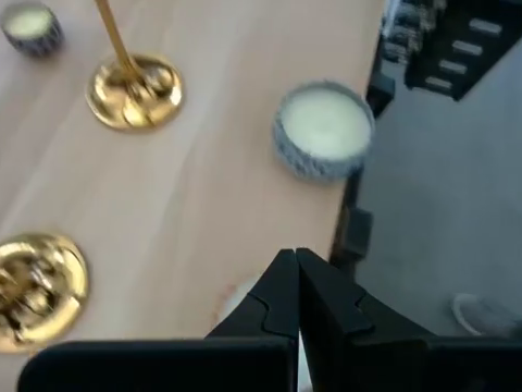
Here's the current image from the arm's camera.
What gripper opening do I need for the patterned tin candle @ (324, 130), in cm? A rough figure will do.
=> Just about 6 cm.
